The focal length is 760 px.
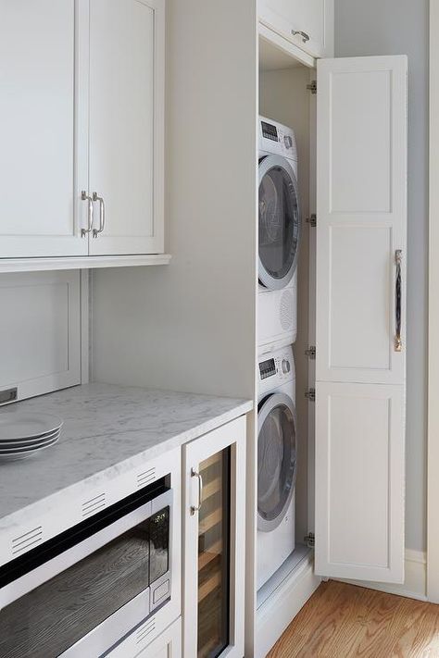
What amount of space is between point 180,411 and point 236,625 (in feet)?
2.33

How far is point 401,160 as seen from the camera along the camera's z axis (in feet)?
9.05

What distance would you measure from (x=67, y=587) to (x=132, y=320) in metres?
1.17

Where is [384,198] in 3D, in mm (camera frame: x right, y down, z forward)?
(607, -480, 2779)

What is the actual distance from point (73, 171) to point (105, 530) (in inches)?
37.4

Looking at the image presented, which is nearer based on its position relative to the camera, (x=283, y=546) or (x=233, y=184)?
(x=233, y=184)

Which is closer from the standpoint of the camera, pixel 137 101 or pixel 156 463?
pixel 156 463

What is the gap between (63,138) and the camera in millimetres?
1966

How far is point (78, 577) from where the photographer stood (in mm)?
1561

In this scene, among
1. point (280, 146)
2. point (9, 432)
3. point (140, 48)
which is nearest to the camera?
point (9, 432)

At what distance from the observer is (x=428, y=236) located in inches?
115

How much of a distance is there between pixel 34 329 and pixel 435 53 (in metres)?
1.81

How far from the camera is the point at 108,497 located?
5.39ft

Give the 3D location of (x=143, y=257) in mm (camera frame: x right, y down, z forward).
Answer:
(-236, -220, 2334)

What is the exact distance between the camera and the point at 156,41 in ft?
7.70

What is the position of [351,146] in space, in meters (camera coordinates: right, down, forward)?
(0.49, -0.67, 2.79)

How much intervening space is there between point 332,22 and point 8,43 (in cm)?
166

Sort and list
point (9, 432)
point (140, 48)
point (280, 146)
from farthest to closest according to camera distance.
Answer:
point (280, 146)
point (140, 48)
point (9, 432)

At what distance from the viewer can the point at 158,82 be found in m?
2.37

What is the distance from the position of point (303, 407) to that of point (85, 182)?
1.40 meters

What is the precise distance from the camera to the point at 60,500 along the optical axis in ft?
4.86

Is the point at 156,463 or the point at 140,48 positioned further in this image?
the point at 140,48

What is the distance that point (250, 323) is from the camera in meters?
2.37
